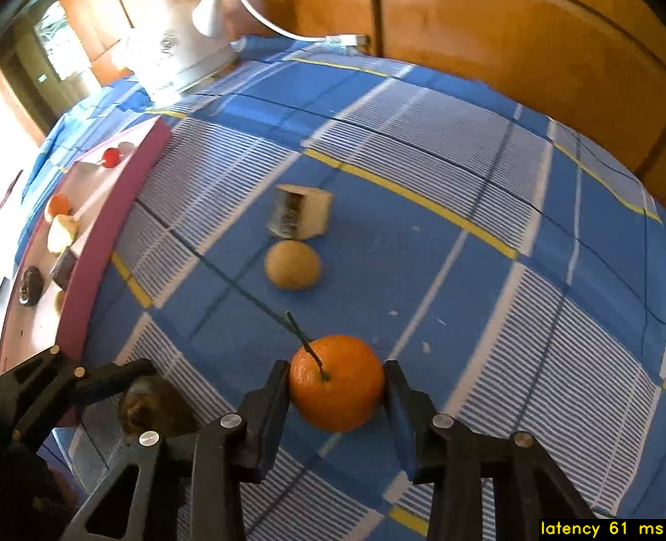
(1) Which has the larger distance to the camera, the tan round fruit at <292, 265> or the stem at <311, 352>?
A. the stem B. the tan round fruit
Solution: B. the tan round fruit
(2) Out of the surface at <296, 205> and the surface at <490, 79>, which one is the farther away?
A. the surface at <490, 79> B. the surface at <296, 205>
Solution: A. the surface at <490, 79>
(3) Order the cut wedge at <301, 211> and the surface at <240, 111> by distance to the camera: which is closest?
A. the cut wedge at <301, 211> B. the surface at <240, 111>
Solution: A. the cut wedge at <301, 211>
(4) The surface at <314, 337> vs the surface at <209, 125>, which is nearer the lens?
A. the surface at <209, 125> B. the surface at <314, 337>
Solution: B. the surface at <314, 337>
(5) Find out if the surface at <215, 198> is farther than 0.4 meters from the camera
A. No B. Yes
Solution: A. No
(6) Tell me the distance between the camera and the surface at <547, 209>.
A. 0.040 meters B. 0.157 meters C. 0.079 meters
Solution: B. 0.157 meters
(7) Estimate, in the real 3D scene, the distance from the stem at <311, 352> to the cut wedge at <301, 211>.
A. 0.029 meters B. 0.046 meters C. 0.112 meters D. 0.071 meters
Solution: D. 0.071 meters
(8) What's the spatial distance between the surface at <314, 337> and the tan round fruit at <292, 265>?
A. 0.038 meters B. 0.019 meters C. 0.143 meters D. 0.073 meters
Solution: A. 0.038 meters
